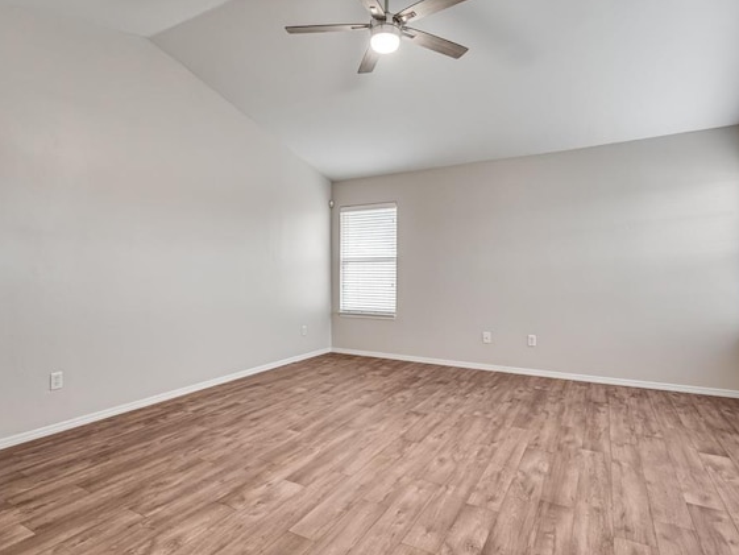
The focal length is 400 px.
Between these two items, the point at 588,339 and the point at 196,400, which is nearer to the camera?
the point at 196,400

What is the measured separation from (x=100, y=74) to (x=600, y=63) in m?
3.97

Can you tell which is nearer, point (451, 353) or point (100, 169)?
point (100, 169)

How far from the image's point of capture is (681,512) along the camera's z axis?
6.80ft

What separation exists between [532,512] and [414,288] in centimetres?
358

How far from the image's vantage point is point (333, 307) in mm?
6050

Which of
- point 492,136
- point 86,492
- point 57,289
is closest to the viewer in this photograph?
point 86,492

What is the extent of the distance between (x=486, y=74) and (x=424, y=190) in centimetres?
199

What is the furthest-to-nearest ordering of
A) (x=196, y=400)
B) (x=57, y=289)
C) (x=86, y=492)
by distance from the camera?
(x=196, y=400) > (x=57, y=289) > (x=86, y=492)

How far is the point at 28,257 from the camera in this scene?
2.75 metres

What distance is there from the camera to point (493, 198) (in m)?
5.00

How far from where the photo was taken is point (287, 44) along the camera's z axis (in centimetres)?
341

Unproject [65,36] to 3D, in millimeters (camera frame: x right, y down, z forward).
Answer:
(-2300, -1819, 2958)

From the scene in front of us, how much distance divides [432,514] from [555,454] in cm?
116

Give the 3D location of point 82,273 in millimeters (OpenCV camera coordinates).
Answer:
(-2247, -30, 3046)

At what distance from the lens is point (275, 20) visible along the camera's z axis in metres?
3.19

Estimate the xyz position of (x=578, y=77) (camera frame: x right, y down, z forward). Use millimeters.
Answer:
(1723, -1653, 3442)

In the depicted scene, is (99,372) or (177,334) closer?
(99,372)

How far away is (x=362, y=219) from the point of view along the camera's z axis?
587 centimetres

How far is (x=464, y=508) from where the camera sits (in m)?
2.05

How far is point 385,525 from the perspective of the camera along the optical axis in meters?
1.90

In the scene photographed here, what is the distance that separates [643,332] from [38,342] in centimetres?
540

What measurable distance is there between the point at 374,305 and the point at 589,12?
155 inches
